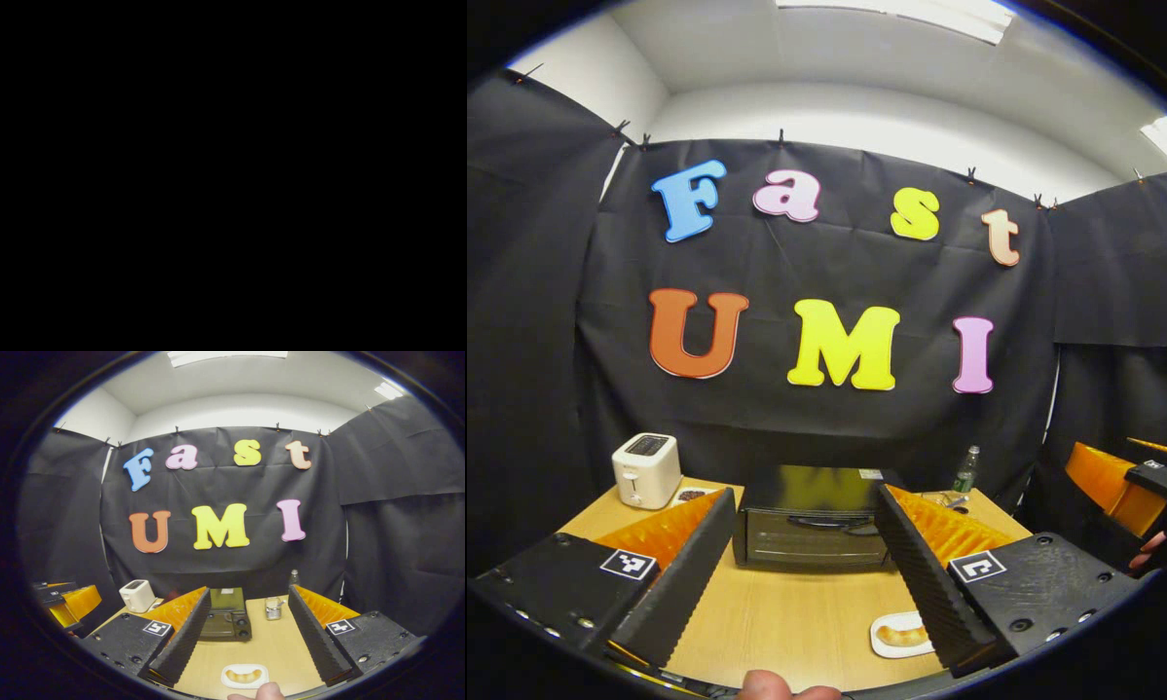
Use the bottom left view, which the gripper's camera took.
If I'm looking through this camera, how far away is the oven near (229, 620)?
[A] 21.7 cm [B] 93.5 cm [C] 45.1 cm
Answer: C
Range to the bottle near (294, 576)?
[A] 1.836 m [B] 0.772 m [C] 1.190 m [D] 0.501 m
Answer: B
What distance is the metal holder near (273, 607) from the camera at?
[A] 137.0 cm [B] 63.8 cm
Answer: B
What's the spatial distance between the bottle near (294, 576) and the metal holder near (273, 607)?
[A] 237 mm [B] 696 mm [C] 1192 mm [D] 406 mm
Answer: A
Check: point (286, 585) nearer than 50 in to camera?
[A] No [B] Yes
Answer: B
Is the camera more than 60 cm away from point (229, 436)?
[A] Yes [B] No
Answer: A
